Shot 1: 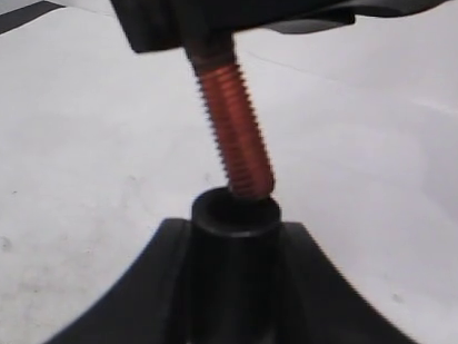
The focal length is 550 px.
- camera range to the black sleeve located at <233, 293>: 108 millimeters
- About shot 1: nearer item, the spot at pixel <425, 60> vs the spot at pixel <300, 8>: the spot at pixel <300, 8>
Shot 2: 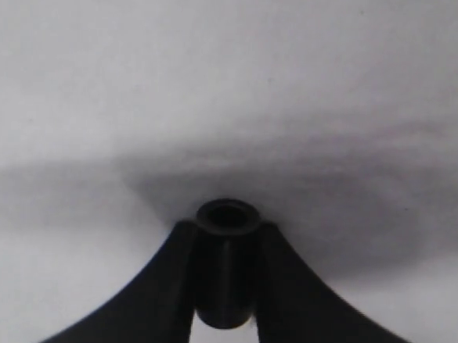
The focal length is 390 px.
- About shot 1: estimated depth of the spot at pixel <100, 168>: 467 millimeters
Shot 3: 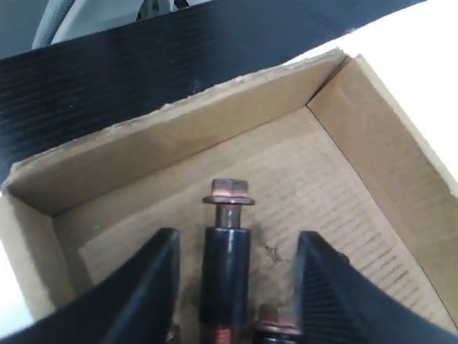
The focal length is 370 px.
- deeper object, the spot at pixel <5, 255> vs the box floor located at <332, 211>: the box floor located at <332, 211>
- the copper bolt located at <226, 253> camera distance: 138 millimeters
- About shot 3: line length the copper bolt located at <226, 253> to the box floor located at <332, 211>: 71 millimeters
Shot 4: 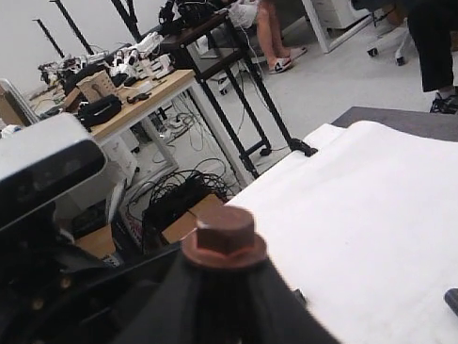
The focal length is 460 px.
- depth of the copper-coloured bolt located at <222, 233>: 106 millimeters
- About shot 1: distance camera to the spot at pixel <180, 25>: 91 millimeters
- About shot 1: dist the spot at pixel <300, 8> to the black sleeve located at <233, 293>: 54 millimeters
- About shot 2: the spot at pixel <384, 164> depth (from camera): 111 millimeters
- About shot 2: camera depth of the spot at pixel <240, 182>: 115 millimeters
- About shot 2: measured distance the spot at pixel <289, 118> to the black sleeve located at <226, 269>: 44 millimeters
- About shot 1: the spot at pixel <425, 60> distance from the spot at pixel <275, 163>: 267 millimeters
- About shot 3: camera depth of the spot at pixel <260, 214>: 173 millimeters
